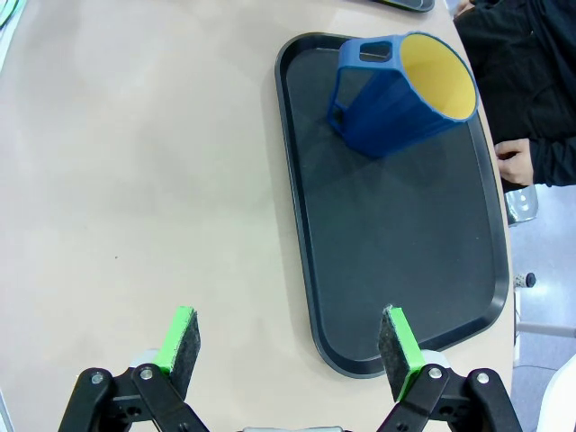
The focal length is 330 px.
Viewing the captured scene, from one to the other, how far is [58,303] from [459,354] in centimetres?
41.5

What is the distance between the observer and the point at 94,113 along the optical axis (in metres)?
0.25

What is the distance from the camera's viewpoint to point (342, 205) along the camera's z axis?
0.973ft

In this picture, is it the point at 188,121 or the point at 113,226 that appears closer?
the point at 113,226

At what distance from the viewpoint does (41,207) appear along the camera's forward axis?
0.736 ft

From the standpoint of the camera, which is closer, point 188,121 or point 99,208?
point 99,208

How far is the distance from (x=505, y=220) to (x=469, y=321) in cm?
14.8

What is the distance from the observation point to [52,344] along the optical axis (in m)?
0.21

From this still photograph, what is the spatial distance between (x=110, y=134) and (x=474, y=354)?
1.497ft

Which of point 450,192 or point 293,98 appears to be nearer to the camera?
point 293,98

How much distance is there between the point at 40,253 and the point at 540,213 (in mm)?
2261

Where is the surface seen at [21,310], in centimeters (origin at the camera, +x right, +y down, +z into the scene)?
(-23.6, 7.6, 20.7)

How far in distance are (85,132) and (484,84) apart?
598 millimetres

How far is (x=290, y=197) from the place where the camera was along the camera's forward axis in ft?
0.94

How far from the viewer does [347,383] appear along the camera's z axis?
28.0 centimetres

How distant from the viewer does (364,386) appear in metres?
0.28

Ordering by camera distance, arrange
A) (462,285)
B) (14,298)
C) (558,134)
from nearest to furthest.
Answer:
(14,298)
(462,285)
(558,134)

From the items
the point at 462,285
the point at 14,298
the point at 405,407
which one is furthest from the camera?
the point at 462,285

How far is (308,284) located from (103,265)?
17.3 centimetres

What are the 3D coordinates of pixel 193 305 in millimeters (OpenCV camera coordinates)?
(-79, 67, 252)

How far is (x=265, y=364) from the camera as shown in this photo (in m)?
0.26

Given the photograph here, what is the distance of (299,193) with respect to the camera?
283 millimetres

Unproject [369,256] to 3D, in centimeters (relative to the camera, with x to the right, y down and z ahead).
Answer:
(7.5, 3.1, 29.8)
